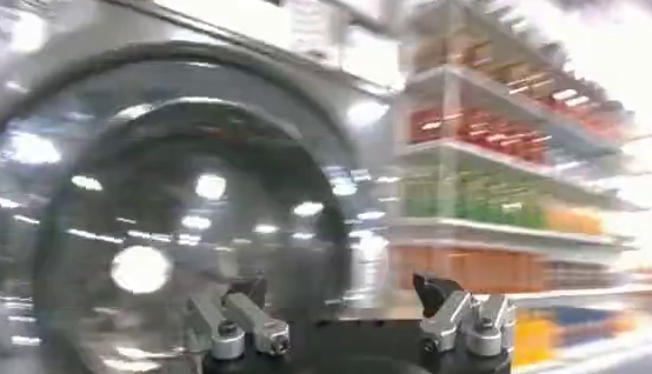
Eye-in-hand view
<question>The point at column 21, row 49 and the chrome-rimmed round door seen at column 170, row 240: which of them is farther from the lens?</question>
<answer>The chrome-rimmed round door seen at column 170, row 240</answer>
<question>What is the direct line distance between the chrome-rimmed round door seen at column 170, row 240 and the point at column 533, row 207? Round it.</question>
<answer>About 214 centimetres</answer>
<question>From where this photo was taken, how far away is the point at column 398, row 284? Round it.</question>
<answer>About 184 centimetres</answer>
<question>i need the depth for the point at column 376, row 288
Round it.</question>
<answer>About 67 centimetres</answer>
